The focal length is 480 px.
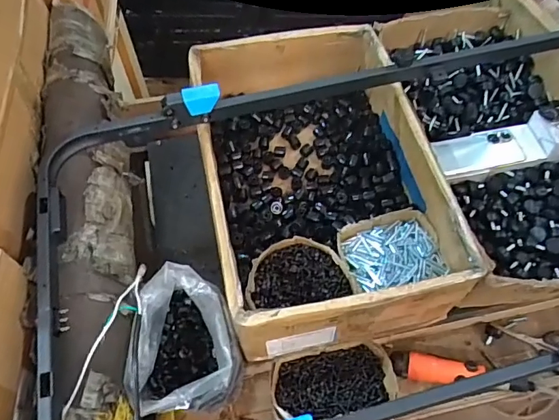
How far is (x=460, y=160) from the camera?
0.868 metres

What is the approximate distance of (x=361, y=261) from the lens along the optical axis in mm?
761

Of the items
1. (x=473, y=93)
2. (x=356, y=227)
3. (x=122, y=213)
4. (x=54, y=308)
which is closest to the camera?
(x=54, y=308)

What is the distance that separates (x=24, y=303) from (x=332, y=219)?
48.9 cm

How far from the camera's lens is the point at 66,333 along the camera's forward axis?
0.577 metres

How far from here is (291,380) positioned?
0.711m

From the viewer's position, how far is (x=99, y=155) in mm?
723

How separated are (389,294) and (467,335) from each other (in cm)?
28.1

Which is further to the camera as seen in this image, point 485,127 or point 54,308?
point 485,127

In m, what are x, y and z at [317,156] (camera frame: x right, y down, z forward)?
(0.075, -0.105, 0.939)

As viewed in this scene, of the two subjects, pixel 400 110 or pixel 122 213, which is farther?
pixel 400 110

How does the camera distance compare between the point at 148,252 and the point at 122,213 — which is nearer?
the point at 122,213

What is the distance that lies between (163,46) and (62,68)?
107.5 centimetres

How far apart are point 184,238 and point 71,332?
1.137ft

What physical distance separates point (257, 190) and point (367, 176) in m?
0.206

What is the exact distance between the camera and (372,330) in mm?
702

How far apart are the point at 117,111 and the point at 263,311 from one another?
0.432 meters

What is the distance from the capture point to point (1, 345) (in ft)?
1.766

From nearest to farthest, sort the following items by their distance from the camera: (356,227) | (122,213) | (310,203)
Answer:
1. (122,213)
2. (356,227)
3. (310,203)

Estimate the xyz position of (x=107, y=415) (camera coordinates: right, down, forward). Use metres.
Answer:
(-0.198, 0.236, 0.553)

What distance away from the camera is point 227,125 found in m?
0.936

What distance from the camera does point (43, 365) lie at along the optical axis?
1.741 feet

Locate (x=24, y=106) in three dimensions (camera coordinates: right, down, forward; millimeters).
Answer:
(-385, -156, 728)
